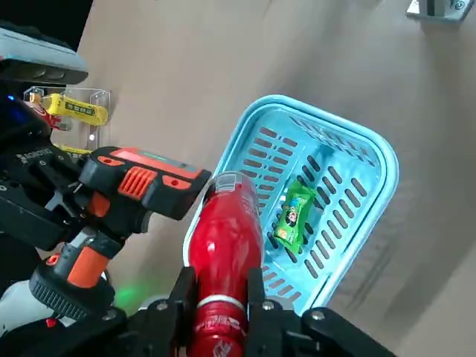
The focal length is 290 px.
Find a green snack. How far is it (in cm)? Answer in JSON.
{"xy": [290, 230], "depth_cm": 52.8}
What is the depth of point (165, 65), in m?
0.833
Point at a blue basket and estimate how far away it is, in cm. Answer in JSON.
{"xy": [285, 140], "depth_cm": 51.1}
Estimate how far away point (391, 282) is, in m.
0.463
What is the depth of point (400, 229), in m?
0.462
